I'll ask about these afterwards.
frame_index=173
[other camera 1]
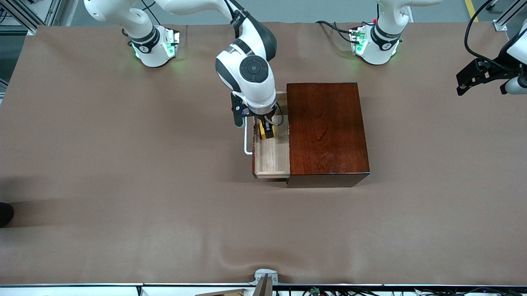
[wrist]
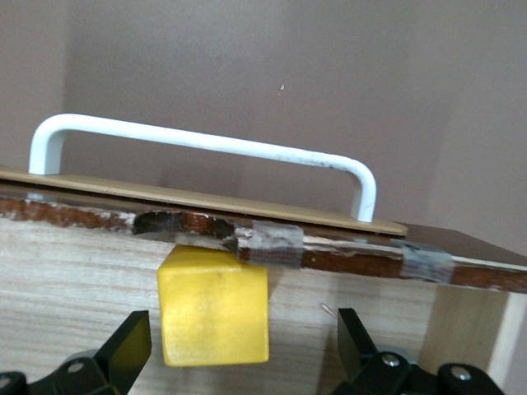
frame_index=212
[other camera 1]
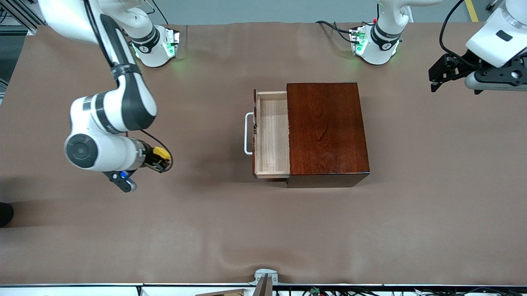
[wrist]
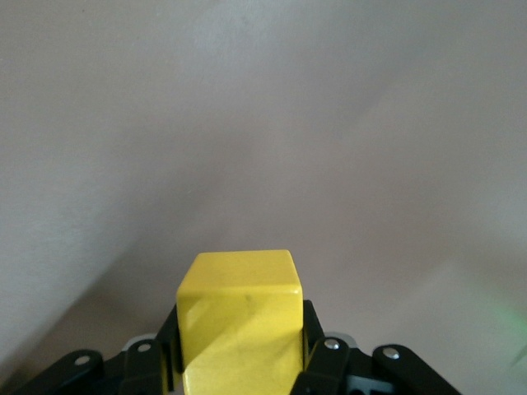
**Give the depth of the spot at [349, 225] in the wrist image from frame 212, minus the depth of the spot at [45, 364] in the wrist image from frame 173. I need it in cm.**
18.0 cm

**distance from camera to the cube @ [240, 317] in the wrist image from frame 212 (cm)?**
13.0 cm

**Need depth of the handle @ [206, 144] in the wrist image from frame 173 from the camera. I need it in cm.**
14.7 cm

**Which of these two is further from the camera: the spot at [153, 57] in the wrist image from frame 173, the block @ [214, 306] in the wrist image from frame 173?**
the spot at [153, 57] in the wrist image from frame 173

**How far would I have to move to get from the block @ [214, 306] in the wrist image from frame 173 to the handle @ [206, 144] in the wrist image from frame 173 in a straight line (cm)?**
7.2 cm

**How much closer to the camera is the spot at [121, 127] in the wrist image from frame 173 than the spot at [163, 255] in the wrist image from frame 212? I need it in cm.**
20.3 cm

